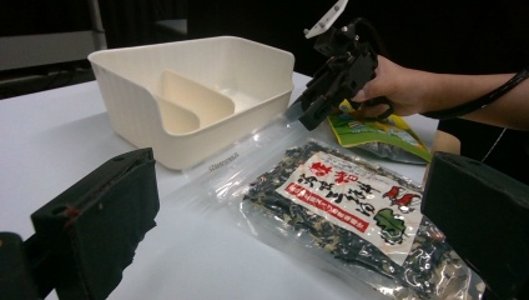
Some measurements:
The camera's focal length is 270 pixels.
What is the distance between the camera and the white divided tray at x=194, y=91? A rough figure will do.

approx. 33 centimetres

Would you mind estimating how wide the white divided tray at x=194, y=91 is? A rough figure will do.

approx. 23 centimetres

